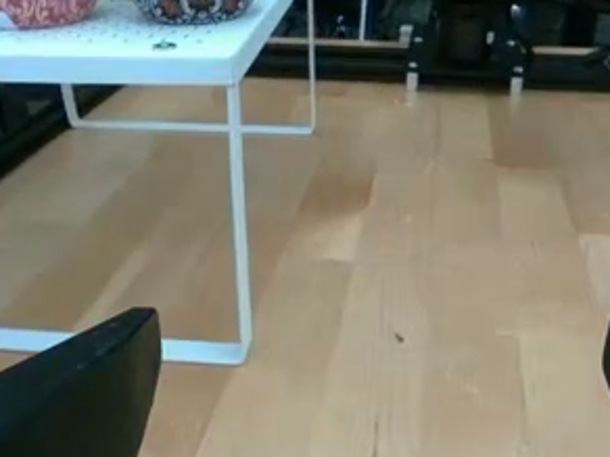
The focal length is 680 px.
<question>What's the camera's distance to pixel (x=299, y=84)? In inches, please.</question>
<answer>29.0</answer>
<question>Based on this photo, what's the distance between pixel (x=147, y=293) and pixel (x=166, y=389)? In inches, please.</question>
<answer>3.3</answer>
<question>What's the z-distance of pixel (x=69, y=69) from the camera? In inches, please.</question>
<answer>10.8</answer>
<question>Distance of pixel (x=514, y=147) from the lens? In inches, please.</question>
<answer>23.0</answer>
<question>Pixel (x=147, y=293) is it farther from camera than pixel (x=153, y=65)? Answer yes or no.</question>
<answer>yes</answer>
<question>Find the distance between pixel (x=410, y=322) and the camera. In inches, please.</question>
<answer>14.6</answer>
